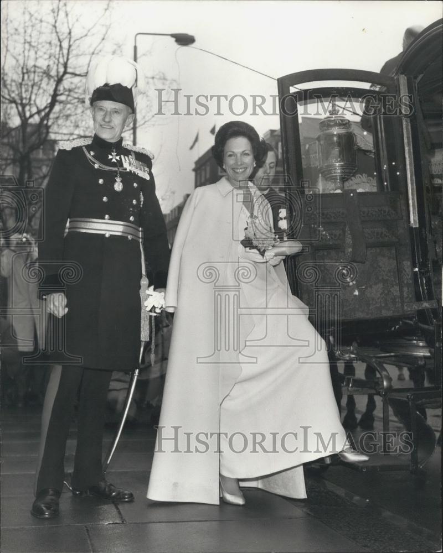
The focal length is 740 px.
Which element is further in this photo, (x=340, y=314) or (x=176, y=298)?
(x=340, y=314)

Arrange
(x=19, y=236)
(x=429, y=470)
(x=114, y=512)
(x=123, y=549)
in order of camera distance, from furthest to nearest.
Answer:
(x=19, y=236) > (x=429, y=470) > (x=114, y=512) > (x=123, y=549)

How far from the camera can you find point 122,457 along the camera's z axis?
16.8 feet

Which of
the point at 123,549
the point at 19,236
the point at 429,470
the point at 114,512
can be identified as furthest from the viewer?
the point at 19,236

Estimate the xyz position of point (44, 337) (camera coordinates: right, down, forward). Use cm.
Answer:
(-89, 31, 373)

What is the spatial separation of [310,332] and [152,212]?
1068 millimetres

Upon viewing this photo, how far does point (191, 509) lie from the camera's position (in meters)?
3.64

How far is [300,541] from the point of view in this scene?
3051mm

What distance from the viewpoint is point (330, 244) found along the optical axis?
4.84 metres

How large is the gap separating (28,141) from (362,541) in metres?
6.51

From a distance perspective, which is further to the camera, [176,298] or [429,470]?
[429,470]

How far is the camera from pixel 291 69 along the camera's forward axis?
4961 millimetres

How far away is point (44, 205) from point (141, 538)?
5.45 feet

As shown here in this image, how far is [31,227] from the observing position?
8969 millimetres

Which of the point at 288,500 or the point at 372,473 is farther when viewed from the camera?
the point at 372,473

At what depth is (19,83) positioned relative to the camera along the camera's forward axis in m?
7.97

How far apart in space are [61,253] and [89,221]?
22 centimetres

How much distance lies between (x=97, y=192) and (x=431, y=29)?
232 cm

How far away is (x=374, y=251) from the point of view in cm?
493

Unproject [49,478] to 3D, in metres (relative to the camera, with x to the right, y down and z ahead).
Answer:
(-0.82, 0.96, 3.52)

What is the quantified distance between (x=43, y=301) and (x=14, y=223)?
5.15 metres

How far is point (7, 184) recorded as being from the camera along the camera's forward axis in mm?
7684

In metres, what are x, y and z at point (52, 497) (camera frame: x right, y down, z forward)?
(-0.79, 1.03, 3.44)
